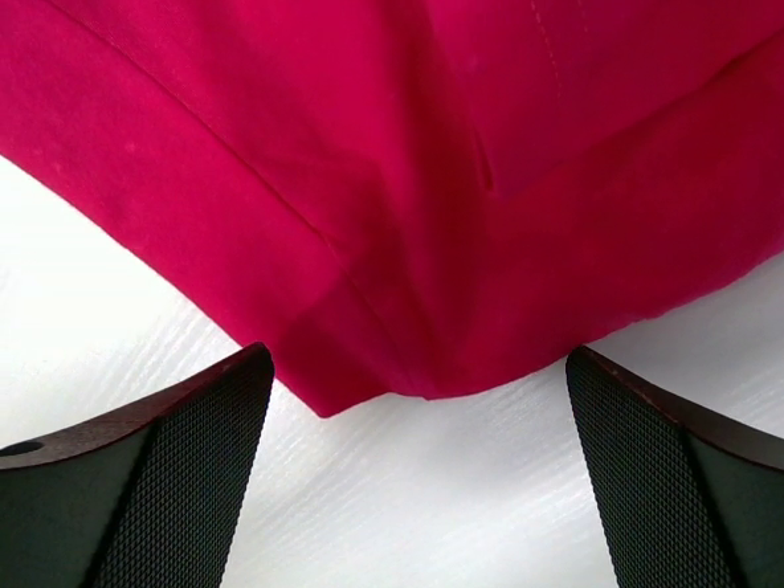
> How far are you from the fabric at (428, 184)? Measure from the fingertips. Report lengths in centimetres.
4.9 cm
